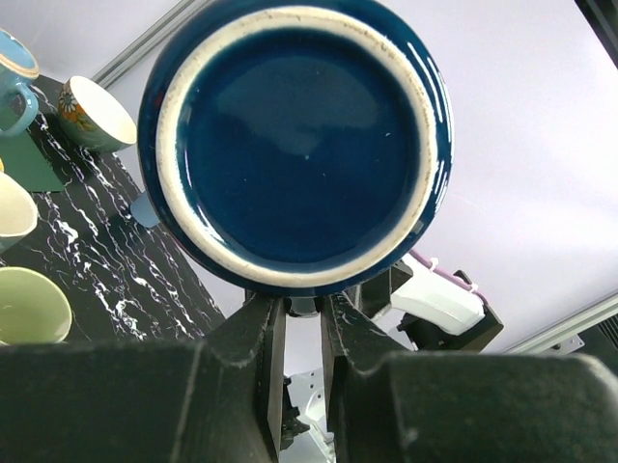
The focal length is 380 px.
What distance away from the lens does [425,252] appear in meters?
0.82

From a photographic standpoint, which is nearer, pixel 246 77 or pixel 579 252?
pixel 246 77

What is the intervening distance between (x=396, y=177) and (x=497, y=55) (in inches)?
31.34

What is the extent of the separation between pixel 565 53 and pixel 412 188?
843 mm

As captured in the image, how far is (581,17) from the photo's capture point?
711 millimetres

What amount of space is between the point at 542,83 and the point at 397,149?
31.92 inches

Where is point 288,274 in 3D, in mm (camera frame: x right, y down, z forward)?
(-7, 12, 112)

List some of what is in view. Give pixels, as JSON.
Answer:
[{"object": "pale ring", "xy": [294, 144]}]

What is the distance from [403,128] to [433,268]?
13.58 inches

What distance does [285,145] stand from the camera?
112 mm

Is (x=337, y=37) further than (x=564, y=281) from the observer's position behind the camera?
No

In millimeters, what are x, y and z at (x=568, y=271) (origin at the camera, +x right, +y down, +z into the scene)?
(541, 77, 782)

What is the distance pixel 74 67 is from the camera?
80.9 centimetres

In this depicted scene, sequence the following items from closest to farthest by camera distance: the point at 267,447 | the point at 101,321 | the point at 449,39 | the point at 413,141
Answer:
the point at 267,447
the point at 413,141
the point at 101,321
the point at 449,39

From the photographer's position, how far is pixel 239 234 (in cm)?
11.7

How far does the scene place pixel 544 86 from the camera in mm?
738

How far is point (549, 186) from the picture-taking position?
763 mm

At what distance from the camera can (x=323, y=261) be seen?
0.382 feet
